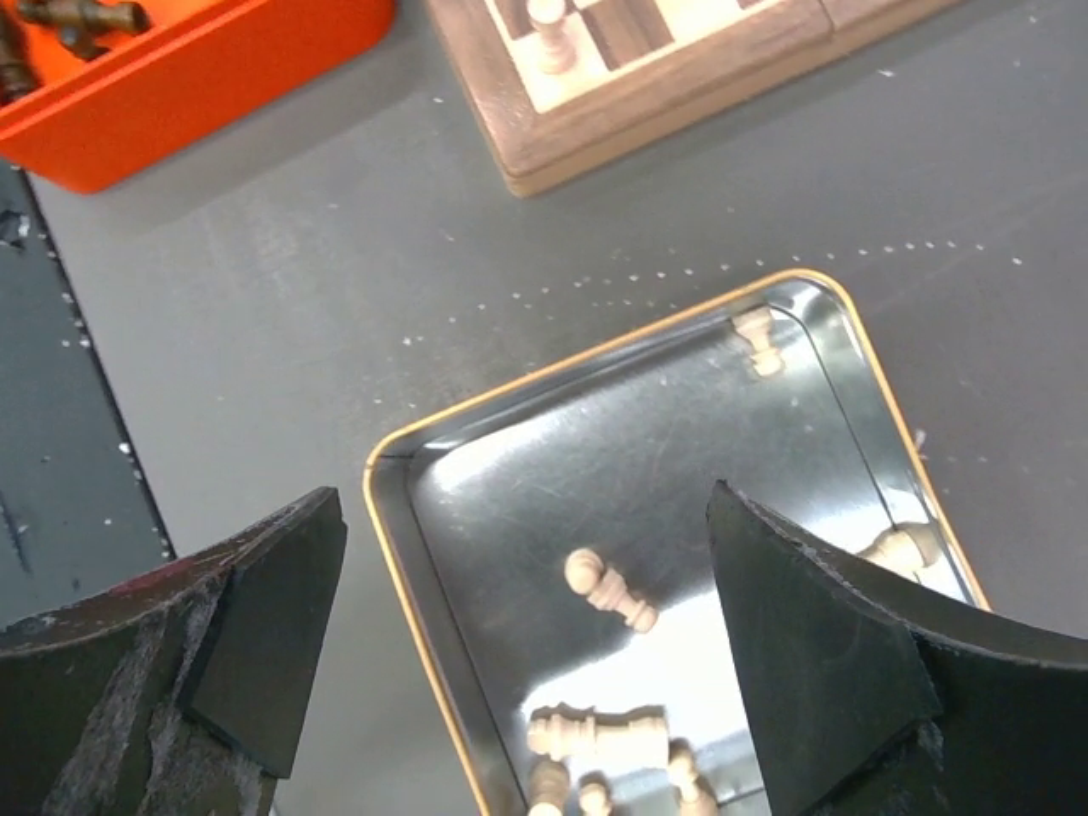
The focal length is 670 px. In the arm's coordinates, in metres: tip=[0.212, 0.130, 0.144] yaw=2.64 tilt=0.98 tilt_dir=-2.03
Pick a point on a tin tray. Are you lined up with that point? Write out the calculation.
Tin tray: pixel (599, 451)
Where the gripper would land, going straight down: (547, 494)
Gap right in the picture: about 0.021 m
Gap up in the picture: about 0.017 m
Picture right, in the arm's axes = (cos(yaw), sin(yaw)) = (cos(2.64), sin(2.64)) = (-0.877, 0.481)
Picture up, in the arm's axes = (-sin(yaw), cos(yaw)) = (-0.481, -0.877)
Move = gap right * picture right + gap up * picture up = 0.021 * (-0.877, 0.481) + 0.017 * (-0.481, -0.877) = (-0.027, -0.005) m
Target = tip + move = (0.212, 0.130) + (-0.027, -0.005) = (0.185, 0.125) m
Distance to move = sqrt((-0.027)^2 + (-0.005)^2) = 0.027 m
Lined up (within 0.02 m)? 0.027 >= 0.02, so no
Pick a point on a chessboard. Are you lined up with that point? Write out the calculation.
Chessboard: pixel (575, 84)
Where the gripper would land, going straight down: (547, 494)
Gap right in the picture: about 0.011 m
Gap up in the picture: about 0.167 m
Picture right, in the arm's axes = (cos(yaw), sin(yaw)) = (cos(2.64), sin(2.64)) = (-0.877, 0.481)
Picture up, in the arm's axes = (-sin(yaw), cos(yaw)) = (-0.481, -0.877)
Move = gap right * picture right + gap up * picture up = 0.011 * (-0.877, 0.481) + 0.167 * (-0.481, -0.877) = (-0.090, -0.141) m
Target = tip + move = (0.212, 0.130) + (-0.090, -0.141) = (0.122, -0.011) m
Distance to move = sqrt((-0.090)^2 + (-0.141)^2) = 0.167 m
Lined up (within 0.02 m)? 0.167 >= 0.02, so no
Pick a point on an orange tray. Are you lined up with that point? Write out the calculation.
Orange tray: pixel (104, 118)
Where the gripper would land, going straight down: (547, 494)
Gap right in the picture: about -0.184 m
Gap up in the picture: about 0.153 m
Picture right, in the arm's axes = (cos(yaw), sin(yaw)) = (cos(2.64), sin(2.64)) = (-0.877, 0.481)
Picture up, in the arm's axes = (-sin(yaw), cos(yaw)) = (-0.481, -0.877)
Move = gap right * picture right + gap up * picture up = -0.184 * (-0.877, 0.481) + 0.153 * (-0.481, -0.877) = (0.088, -0.223) m
Target = tip + move = (0.212, 0.130) + (0.088, -0.223) = (0.300, -0.093) m
Distance to move = sqrt(0.088^2 + (-0.223)^2) = 0.240 m
Lined up (within 0.02 m)? 0.240 >= 0.02, so no
